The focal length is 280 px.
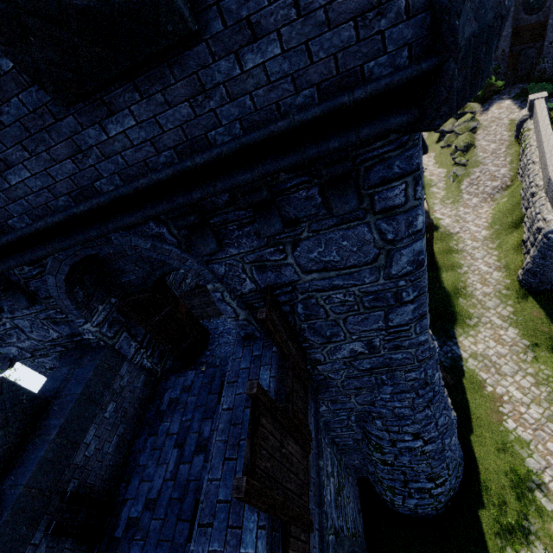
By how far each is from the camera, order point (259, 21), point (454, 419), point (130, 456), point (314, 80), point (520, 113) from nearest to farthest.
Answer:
1. point (259, 21)
2. point (314, 80)
3. point (130, 456)
4. point (454, 419)
5. point (520, 113)

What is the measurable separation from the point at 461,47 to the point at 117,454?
25.5 ft

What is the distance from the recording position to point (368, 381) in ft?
21.6

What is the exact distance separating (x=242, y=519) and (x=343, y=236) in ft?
12.5

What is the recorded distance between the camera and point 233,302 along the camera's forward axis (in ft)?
15.8

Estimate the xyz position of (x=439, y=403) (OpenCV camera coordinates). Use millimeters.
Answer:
(4296, 3339, 7293)

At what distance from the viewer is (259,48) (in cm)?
224

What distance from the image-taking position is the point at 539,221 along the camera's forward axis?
14.2m

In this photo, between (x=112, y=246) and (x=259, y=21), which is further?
(x=112, y=246)

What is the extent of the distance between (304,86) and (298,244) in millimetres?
2041

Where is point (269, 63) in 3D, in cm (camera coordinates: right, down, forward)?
(-6, -177, 230)

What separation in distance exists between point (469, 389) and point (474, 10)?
50.2 feet

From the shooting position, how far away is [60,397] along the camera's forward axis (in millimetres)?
5191

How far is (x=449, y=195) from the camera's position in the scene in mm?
22906

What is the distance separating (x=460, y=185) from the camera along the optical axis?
2289cm

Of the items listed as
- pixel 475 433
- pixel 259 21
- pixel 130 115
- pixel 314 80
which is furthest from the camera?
pixel 475 433

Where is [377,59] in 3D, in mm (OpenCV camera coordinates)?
(816, -1761, 2240)

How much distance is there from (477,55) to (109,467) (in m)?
7.96

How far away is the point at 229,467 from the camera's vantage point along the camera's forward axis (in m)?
3.83

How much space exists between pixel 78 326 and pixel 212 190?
457cm

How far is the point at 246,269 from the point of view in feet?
14.6

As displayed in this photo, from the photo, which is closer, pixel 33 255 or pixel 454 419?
pixel 33 255

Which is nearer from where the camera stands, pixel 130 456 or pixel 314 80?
pixel 314 80
